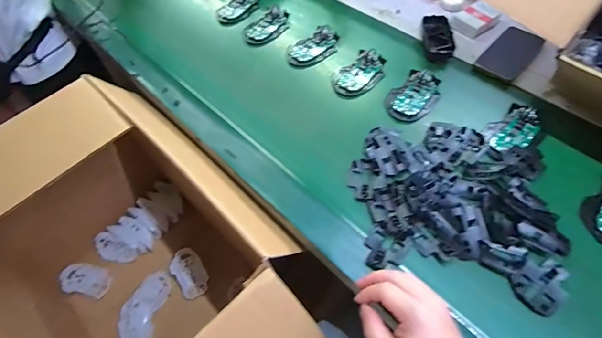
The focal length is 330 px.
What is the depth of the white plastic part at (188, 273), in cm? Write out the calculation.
Opposite edges: (176, 251), (202, 294)
Actual span ≈ 11.8 cm
Span in pixels = √((202 - 176)² + (294 - 251)²) = 50 px
Distance from the camera = focal length × actual span / span in pixels = 330 × 11.8 / 50 = 77.9 cm
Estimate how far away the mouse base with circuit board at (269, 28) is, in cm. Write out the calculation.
Opposite edges: (247, 43), (287, 12)
Actual span ≈ 10.9 cm
Span in pixels = √((287 - 247)² + (43 - 12)²) = 51 px
Distance from the camera = focal length × actual span / span in pixels = 330 × 10.9 / 51 = 70.5 cm
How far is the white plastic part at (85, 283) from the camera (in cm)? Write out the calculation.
Opposite edges: (59, 275), (110, 284)
Actual span ≈ 12.5 cm
Span in pixels = √((110 - 59)² + (284 - 275)²) = 52 px
Distance from the camera = focal length × actual span / span in pixels = 330 × 12.5 / 52 = 79.3 cm
